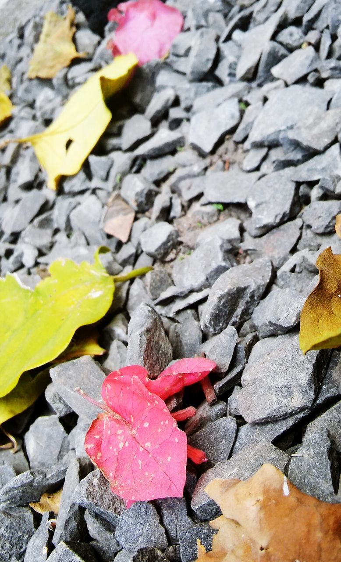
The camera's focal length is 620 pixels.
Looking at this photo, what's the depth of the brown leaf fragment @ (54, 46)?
approximately 41.8 cm
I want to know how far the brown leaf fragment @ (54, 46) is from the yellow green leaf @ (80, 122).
approximately 9.3 cm
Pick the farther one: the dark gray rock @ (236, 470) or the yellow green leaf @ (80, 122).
the yellow green leaf
